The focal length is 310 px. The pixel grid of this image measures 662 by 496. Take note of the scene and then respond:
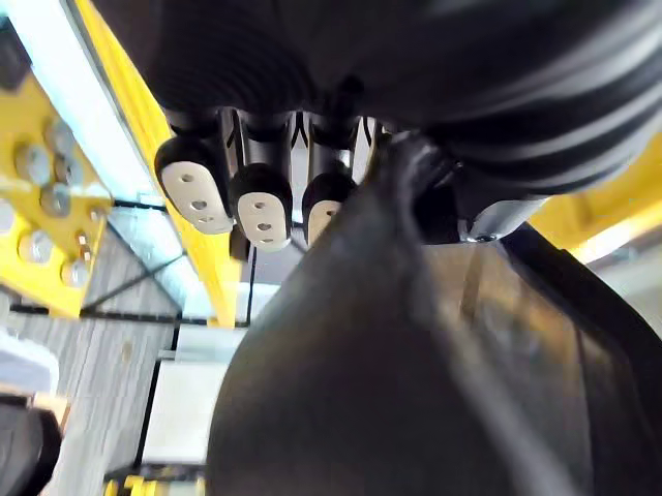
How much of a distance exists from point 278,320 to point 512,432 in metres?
0.051

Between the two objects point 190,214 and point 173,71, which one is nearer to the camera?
point 173,71

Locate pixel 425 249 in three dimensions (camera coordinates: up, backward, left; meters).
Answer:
(0.002, -0.073, -0.020)

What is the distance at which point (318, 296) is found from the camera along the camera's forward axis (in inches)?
2.83

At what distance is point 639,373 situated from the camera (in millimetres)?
64

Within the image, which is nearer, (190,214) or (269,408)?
(269,408)

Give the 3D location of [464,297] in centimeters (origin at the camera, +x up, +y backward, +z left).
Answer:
(-0.8, -6.8, -2.7)

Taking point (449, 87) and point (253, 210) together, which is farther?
point (253, 210)

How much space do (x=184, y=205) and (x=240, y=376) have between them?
61mm

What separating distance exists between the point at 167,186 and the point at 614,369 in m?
0.122

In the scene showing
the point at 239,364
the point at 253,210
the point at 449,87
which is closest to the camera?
the point at 449,87

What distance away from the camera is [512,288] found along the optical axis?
0.250ft

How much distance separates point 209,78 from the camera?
0.217 feet

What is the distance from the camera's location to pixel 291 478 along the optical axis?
0.197 feet

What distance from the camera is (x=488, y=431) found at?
0.053 metres

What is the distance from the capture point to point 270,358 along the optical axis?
0.069m

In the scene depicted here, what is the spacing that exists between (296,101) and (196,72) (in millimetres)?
21

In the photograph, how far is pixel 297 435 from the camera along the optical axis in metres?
0.060

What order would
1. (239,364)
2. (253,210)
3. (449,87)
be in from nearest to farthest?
(449,87) < (239,364) < (253,210)

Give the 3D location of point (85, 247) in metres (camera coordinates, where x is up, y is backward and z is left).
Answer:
(0.037, -0.952, 0.766)

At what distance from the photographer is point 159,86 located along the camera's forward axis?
0.228 feet

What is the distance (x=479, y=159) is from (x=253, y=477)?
0.077 meters

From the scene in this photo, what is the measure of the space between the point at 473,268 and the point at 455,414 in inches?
1.38
